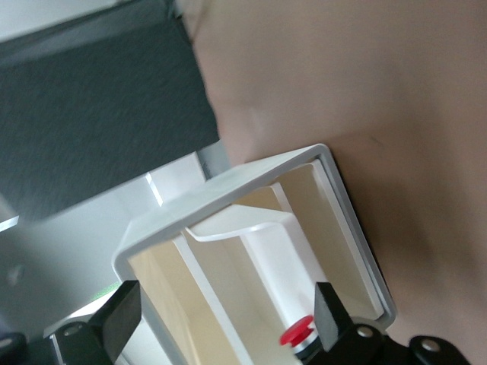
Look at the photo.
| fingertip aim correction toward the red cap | 2.2 in to the right, then 3.1 in down. |
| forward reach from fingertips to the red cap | 3.6 in. |
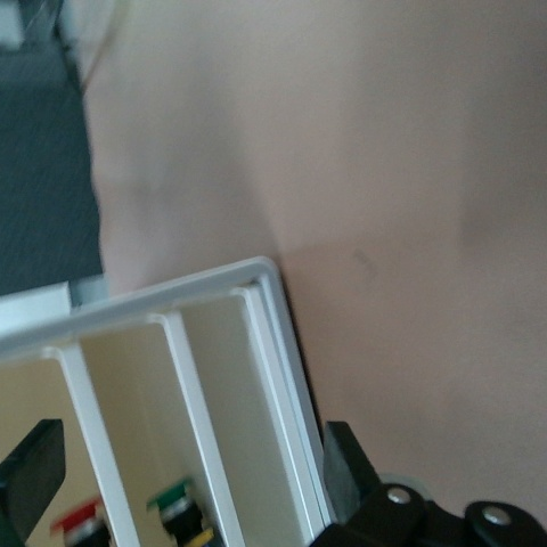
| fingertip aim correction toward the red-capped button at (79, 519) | 3.2 in to the left, then 4.0 in down. |
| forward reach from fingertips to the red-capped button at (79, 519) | 4.2 in. |
